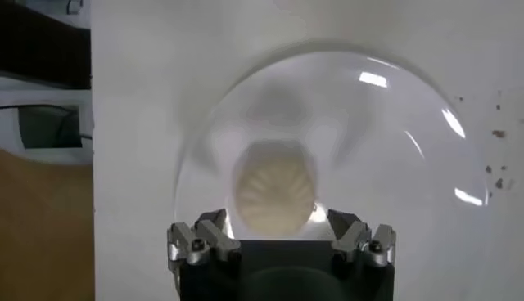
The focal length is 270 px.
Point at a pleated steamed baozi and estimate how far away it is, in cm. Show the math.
Position in the image: (276, 196)
Edge pixels: (235, 195), (314, 195)
Span in pixels = 314 - 235 = 79 px
Actual span: about 8.1 cm
Depth = focal length * actual span / span in pixels = 270 * 8.1 / 79 = 27.7 cm
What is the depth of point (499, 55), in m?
0.301
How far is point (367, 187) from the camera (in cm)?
28.8
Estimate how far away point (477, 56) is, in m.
0.299
